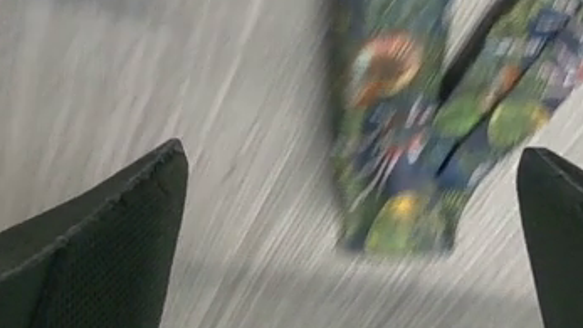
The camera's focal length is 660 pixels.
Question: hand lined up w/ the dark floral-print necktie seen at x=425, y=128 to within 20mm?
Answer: no

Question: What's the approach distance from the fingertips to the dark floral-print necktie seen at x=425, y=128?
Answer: 32mm

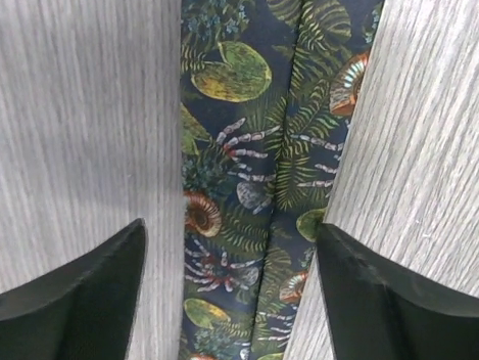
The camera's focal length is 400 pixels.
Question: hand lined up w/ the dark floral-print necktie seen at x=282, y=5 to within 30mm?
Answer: no

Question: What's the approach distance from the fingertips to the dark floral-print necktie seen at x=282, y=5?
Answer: 24mm

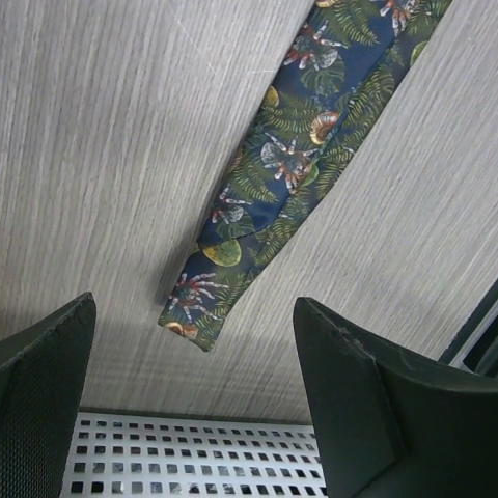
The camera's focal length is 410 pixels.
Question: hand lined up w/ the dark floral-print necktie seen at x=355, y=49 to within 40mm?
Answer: no

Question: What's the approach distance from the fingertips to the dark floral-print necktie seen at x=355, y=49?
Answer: 122mm

